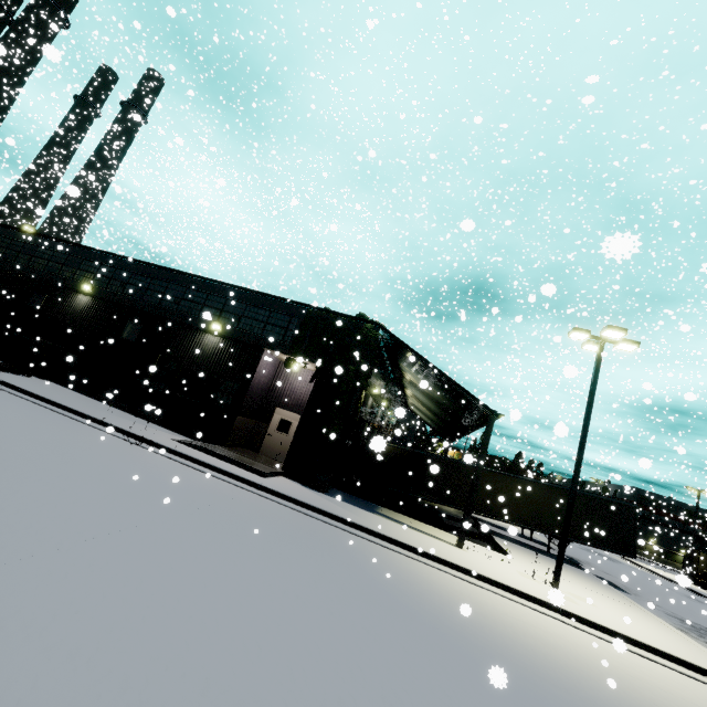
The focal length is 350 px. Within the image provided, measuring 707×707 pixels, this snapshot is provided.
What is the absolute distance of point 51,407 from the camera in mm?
13773

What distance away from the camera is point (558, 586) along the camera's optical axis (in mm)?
12539

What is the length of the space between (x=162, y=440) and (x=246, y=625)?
1108cm

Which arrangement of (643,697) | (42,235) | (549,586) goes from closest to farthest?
(643,697) → (549,586) → (42,235)

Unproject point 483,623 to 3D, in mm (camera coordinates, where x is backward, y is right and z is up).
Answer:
(-7820, 2872, -5975)

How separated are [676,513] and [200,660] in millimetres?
84768

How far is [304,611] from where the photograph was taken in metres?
5.71

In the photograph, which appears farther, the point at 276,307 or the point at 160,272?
the point at 160,272

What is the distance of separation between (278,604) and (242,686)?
1.92 m

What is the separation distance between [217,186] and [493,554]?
61.7 ft

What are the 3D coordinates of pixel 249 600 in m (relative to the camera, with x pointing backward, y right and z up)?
(-5.47, -1.61, -3.82)

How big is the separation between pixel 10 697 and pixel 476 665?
6.25m

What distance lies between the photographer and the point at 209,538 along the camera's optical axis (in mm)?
7184

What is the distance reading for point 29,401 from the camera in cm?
1377

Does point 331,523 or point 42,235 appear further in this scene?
point 42,235

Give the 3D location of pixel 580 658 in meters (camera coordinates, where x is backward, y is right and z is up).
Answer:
(-7.79, 5.00, -6.73)

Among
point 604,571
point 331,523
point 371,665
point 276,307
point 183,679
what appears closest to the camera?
point 183,679

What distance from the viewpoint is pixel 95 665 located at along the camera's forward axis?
11.2 ft

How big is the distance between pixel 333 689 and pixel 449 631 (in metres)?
3.64

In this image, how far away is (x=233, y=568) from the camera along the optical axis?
630 centimetres

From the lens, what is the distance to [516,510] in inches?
814

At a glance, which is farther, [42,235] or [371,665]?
[42,235]

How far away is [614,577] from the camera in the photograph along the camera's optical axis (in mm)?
23422
